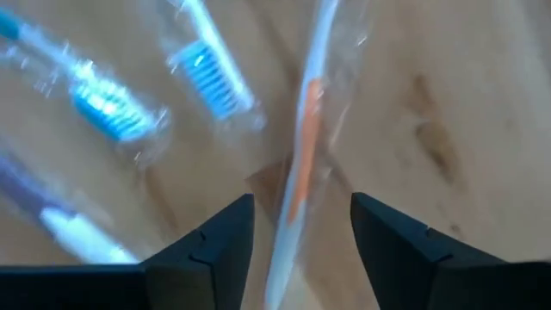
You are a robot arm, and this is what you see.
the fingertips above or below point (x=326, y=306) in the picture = above
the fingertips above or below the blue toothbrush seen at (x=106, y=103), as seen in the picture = below
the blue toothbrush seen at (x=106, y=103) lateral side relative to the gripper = left
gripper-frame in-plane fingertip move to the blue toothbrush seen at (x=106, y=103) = left 7.9 cm, up 3.6 cm
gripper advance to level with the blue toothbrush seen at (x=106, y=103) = 1.2 cm
